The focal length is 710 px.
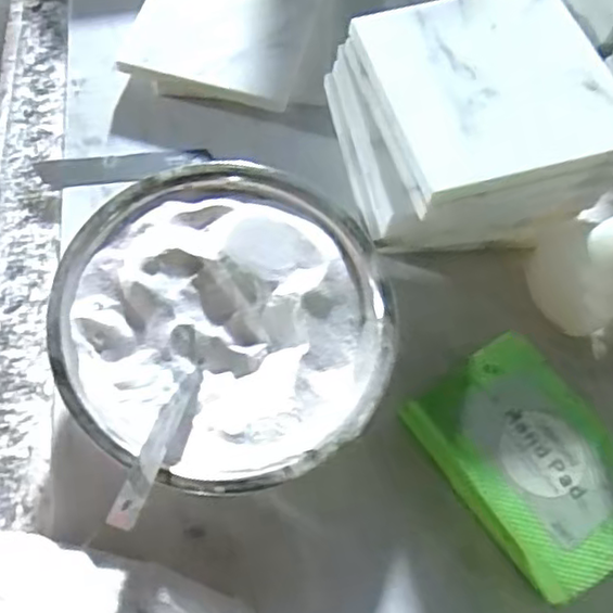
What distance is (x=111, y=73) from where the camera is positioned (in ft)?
1.30

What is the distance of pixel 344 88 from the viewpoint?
34.7 cm

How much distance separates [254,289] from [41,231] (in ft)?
0.43

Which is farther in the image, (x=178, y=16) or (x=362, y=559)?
(x=178, y=16)

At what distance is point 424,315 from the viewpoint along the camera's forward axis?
1.242ft

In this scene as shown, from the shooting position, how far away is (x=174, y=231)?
0.34 metres

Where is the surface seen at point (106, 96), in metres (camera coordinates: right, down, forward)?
(-0.116, -0.122, 0.394)

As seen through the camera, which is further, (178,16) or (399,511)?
(178,16)

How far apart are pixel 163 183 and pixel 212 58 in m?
0.09

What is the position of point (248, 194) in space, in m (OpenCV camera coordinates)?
(-0.028, -0.055, 0.345)

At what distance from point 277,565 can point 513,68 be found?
0.24 meters

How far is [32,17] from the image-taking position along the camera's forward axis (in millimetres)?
425

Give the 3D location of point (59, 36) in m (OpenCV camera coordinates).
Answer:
(-0.154, -0.168, 0.415)

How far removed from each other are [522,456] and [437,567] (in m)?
0.06

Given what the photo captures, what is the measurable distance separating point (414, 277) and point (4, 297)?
0.21 m

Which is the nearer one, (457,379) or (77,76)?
(457,379)

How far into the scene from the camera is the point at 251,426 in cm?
31.2

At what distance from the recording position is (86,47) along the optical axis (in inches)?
15.98

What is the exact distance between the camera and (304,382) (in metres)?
0.32

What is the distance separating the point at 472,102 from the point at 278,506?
196 millimetres

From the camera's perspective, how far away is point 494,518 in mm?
314
